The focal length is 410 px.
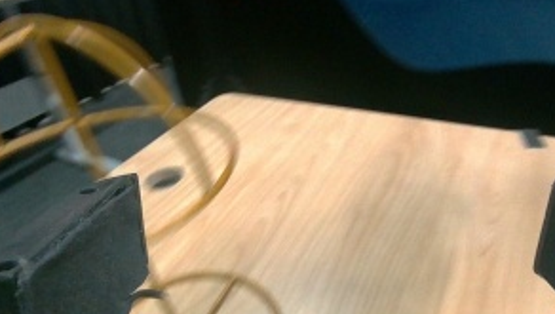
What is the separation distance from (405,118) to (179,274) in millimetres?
387

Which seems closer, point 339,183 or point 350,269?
point 350,269

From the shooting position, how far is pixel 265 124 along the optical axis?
639 mm

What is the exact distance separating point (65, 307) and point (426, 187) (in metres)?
0.446

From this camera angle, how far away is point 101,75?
242.6 centimetres

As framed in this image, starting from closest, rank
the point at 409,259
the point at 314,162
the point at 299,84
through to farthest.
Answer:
the point at 409,259
the point at 314,162
the point at 299,84

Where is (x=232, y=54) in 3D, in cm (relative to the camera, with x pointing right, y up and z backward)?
(-17.6, 41.2, -170.2)

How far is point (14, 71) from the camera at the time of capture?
1719mm

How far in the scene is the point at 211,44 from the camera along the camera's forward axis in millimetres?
1617

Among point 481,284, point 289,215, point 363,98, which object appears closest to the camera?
point 481,284

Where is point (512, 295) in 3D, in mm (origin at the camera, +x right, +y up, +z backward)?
(195, -115, -325)

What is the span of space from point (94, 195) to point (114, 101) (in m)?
2.468

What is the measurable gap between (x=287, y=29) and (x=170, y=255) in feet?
4.154

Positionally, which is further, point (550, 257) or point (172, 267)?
point (172, 267)

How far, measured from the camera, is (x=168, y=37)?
1.615 m

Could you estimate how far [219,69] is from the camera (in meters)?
1.678

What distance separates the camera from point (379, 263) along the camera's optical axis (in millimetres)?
375

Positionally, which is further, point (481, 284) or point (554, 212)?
point (481, 284)

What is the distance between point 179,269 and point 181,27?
135.6cm

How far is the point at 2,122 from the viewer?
1652 mm

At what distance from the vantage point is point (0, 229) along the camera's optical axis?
1.538m

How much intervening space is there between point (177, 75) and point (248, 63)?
0.284 m

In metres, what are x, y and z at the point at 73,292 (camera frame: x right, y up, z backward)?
(-0.032, -0.022, -0.066)
